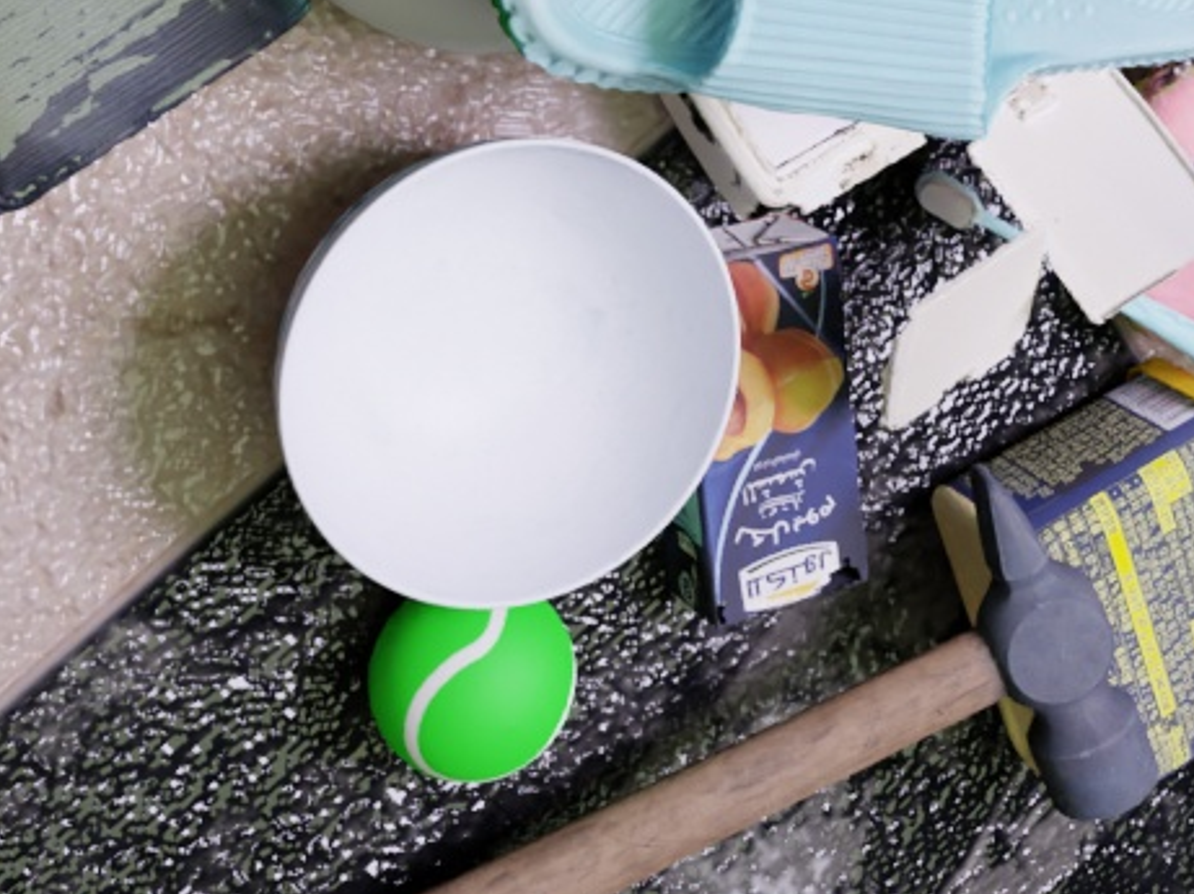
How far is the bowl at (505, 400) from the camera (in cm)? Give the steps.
Endpoints: (499, 139), (499, 608)
True span ≈ 14.5 cm
Span in pixels = 608 - 139 = 469 px
Focal length ≈ 2380 px
Depth = focal length * true span / span in pixels = 2380 * 14.5 / 469 = 73.6 cm
